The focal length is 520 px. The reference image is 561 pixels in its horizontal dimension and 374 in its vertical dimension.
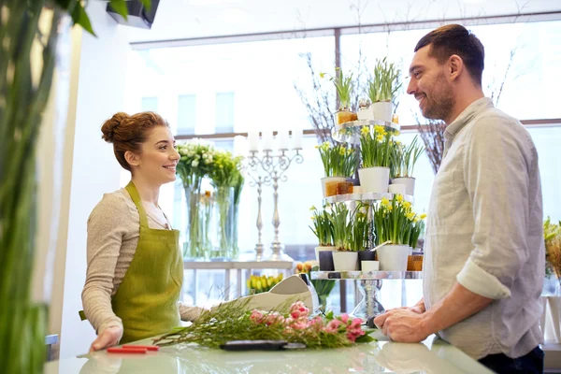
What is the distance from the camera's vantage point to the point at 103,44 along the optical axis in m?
3.67

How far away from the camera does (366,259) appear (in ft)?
6.91

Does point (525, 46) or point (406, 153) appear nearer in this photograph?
point (406, 153)

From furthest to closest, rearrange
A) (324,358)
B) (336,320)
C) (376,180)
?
(376,180), (336,320), (324,358)

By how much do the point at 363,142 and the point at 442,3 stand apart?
2.98 metres

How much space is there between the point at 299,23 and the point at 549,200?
117 inches

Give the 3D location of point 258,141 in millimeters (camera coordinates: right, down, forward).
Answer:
(-175, -361, 4109)

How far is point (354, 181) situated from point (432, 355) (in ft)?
4.61

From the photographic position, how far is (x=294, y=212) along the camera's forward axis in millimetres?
5164

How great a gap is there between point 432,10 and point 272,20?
151cm

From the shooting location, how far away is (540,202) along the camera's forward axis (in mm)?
1297

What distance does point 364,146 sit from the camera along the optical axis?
229 centimetres

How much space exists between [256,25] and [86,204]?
2.65 meters

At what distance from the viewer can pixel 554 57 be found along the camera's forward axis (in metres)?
5.00

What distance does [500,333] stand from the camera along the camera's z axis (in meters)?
1.15

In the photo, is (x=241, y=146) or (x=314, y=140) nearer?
(x=241, y=146)

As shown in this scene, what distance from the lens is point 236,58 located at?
553 cm

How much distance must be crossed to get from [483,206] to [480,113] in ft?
1.06

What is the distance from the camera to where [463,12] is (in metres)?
4.78

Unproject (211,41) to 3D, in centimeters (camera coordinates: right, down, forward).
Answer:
(-74, -156, 552)

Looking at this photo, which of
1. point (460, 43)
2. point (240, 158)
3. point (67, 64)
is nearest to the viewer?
point (67, 64)

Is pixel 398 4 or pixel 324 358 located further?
pixel 398 4

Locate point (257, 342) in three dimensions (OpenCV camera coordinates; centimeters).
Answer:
(-4, 30, 99)
